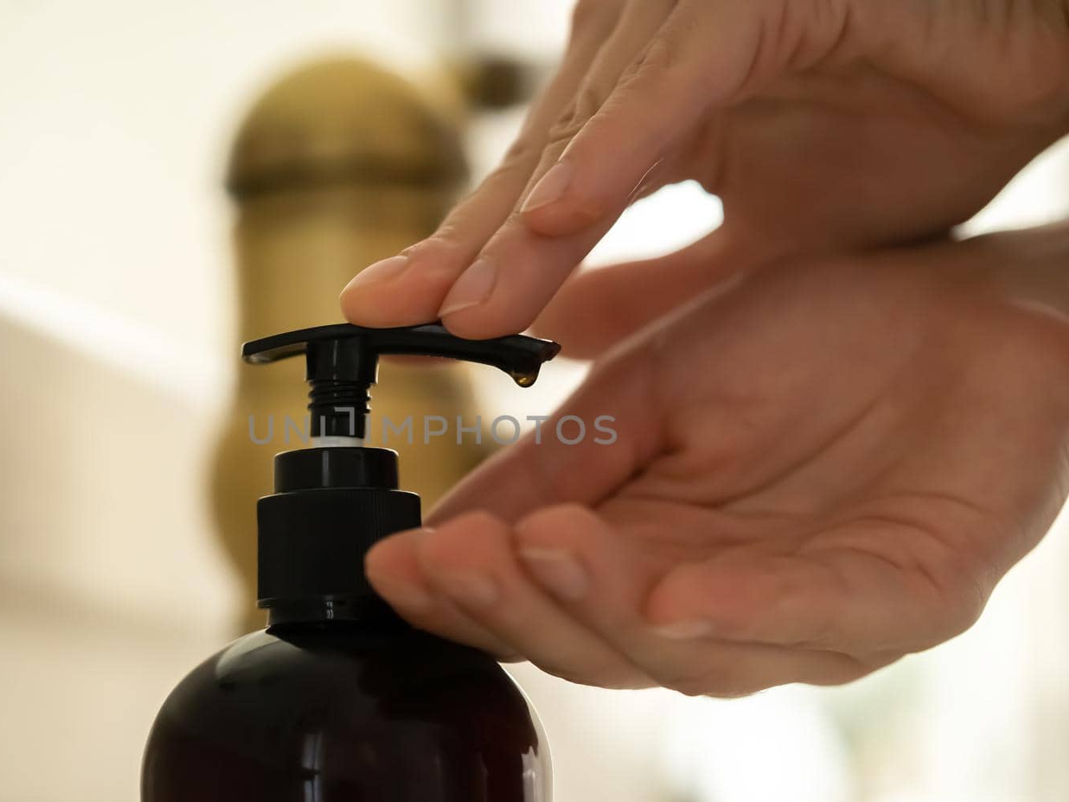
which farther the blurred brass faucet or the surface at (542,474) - The blurred brass faucet
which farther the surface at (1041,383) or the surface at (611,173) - The surface at (1041,383)
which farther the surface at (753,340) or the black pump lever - The surface at (753,340)
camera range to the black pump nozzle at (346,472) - 0.318 m
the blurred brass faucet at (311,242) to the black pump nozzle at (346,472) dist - 0.144 m
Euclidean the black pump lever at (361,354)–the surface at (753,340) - 0.105 m
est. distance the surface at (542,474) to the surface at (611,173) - 0.087 m
